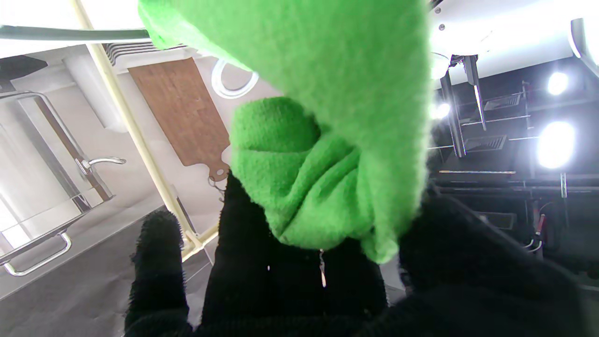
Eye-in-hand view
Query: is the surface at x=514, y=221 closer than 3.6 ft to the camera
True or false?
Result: False.
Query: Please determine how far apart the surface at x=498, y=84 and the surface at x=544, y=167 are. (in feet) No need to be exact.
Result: 8
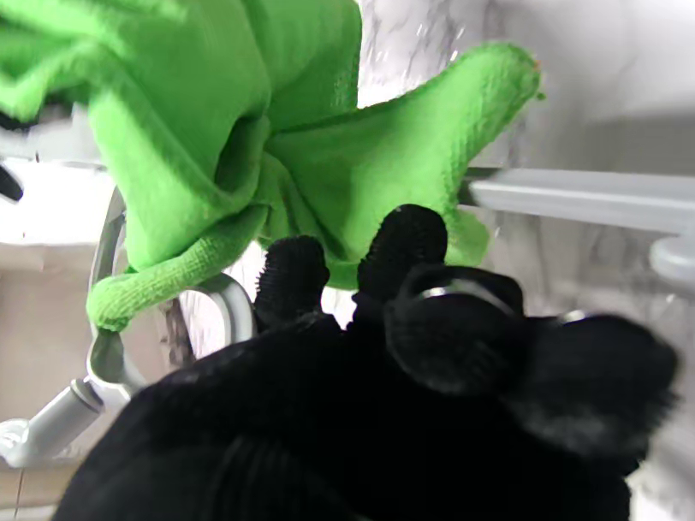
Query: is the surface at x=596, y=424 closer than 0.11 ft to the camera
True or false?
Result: False.
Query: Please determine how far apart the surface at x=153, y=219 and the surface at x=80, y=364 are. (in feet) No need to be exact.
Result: 2
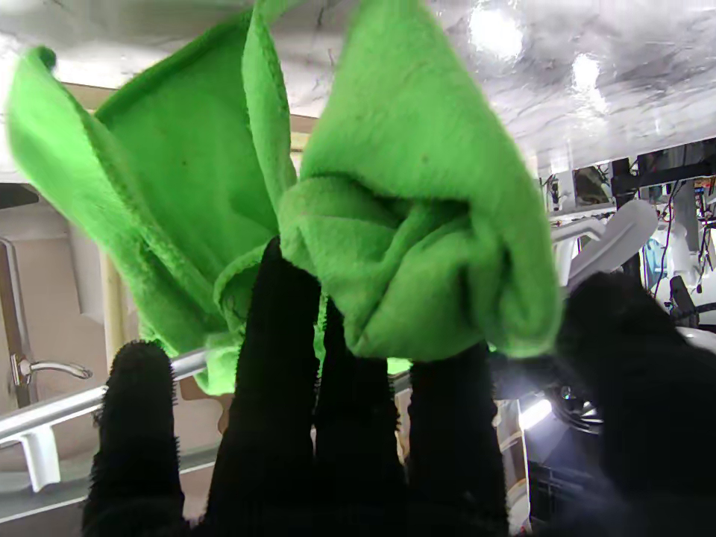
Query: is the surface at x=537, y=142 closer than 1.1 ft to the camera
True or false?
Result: False.
